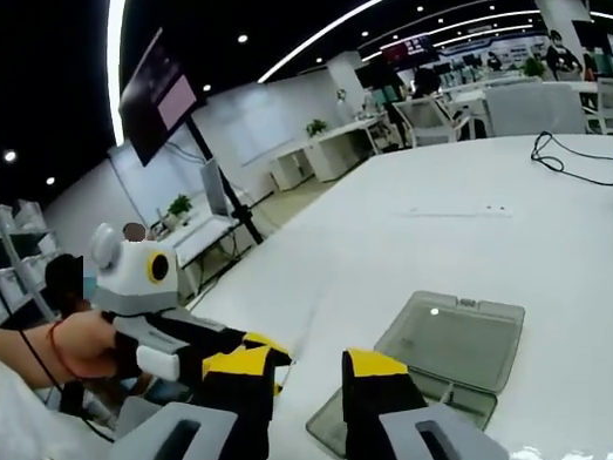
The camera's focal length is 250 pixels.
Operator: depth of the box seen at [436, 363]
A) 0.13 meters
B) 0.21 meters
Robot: B
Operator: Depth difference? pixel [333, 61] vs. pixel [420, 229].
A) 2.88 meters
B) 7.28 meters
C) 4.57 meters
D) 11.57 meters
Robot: C
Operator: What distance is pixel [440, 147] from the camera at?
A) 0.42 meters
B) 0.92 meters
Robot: B
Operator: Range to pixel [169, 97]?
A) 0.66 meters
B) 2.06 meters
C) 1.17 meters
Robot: A
